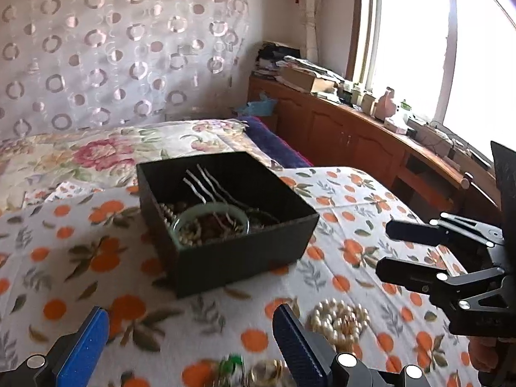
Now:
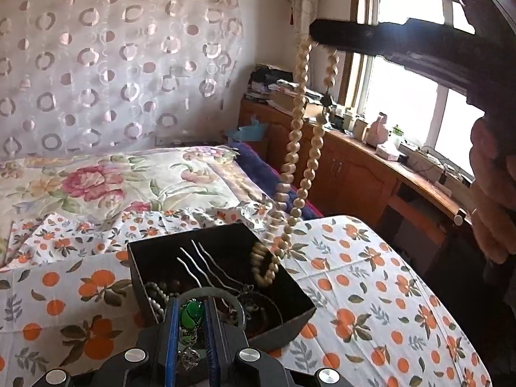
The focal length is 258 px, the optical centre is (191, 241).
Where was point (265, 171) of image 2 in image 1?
[275, 142]
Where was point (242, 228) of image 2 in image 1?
[247, 157]
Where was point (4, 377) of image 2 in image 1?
[7, 297]
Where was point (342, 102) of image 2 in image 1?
[349, 77]
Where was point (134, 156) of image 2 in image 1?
[144, 129]
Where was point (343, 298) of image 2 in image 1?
[350, 231]
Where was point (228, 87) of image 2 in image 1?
[236, 64]
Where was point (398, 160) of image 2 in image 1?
[407, 133]
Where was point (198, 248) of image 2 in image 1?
[204, 172]
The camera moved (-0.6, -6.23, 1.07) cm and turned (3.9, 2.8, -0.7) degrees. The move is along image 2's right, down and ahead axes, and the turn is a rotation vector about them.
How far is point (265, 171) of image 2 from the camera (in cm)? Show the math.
Match in image 1: (275, 142)
Lens distortion: too large to triangulate
Estimated depth ≈ 120.5 cm
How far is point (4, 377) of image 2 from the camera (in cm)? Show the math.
Match in image 1: (7, 297)
Lens distortion: too large to triangulate
Estimated depth ≈ 16.3 cm
